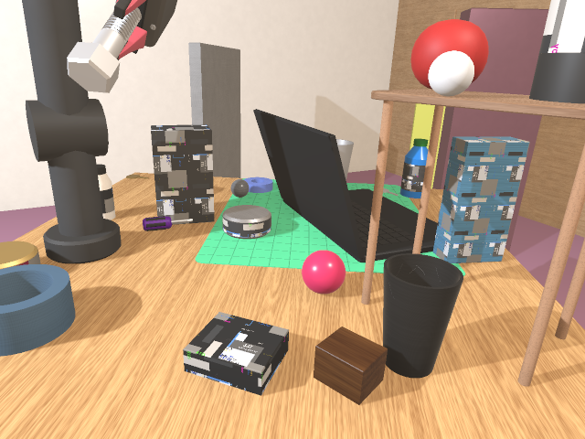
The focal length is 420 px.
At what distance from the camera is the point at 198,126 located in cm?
74.9

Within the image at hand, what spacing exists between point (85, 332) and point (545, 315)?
0.455 meters

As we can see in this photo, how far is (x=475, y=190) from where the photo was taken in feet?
2.001

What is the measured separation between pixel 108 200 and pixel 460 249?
1.977 feet

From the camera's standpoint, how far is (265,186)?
3.134ft

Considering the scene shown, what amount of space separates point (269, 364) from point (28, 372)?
22.8 cm

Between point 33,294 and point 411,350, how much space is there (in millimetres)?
428

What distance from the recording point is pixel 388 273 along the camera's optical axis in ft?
1.265

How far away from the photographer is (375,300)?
1.769 feet

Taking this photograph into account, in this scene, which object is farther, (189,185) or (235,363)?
(189,185)

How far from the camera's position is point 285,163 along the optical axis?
0.766 meters

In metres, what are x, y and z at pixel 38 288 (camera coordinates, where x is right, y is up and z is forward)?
(-0.298, -0.081, 0.484)

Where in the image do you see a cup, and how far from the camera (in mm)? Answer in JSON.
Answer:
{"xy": [417, 310], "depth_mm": 374}

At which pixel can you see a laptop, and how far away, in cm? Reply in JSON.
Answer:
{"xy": [327, 194], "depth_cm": 63.7}

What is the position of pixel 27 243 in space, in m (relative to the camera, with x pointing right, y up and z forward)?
(-0.368, -0.033, 0.573)

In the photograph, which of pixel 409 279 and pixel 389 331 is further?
pixel 409 279

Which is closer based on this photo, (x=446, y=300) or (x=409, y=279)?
(x=446, y=300)

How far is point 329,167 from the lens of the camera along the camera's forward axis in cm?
58.6

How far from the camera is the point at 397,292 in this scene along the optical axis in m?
0.379
